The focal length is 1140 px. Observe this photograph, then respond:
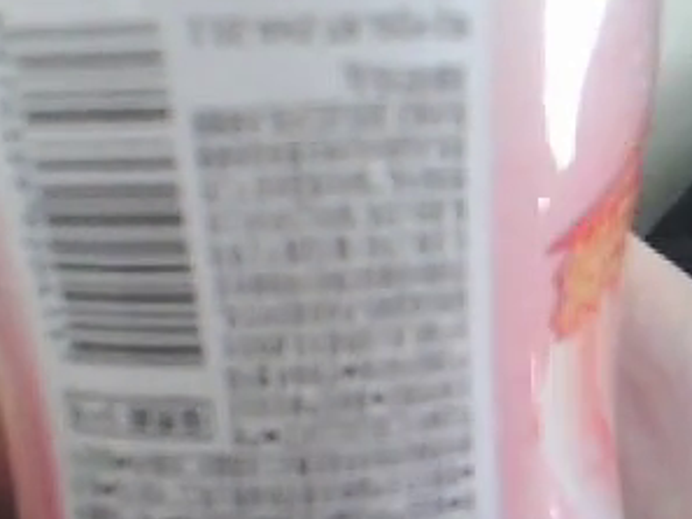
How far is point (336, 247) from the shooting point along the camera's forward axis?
0.076 meters

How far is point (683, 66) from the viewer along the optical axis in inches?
13.71

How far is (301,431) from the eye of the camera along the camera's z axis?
0.258 ft

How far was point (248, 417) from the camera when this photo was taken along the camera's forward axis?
0.078m

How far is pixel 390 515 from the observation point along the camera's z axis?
0.080 metres
